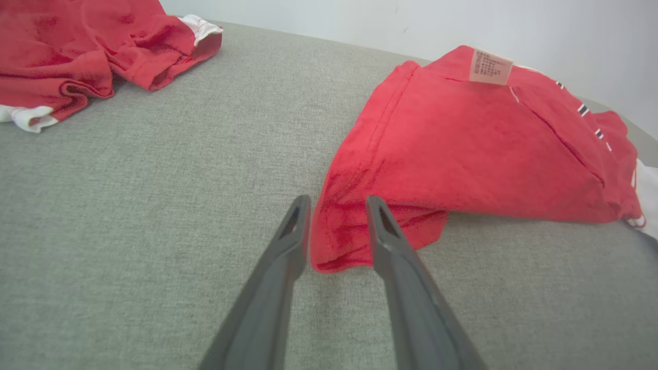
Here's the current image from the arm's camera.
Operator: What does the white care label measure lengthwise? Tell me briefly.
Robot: Around 2.8cm long.
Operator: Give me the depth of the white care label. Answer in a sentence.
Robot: I'd estimate 17.3cm.
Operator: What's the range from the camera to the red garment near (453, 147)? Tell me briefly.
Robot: 15.7cm from the camera.
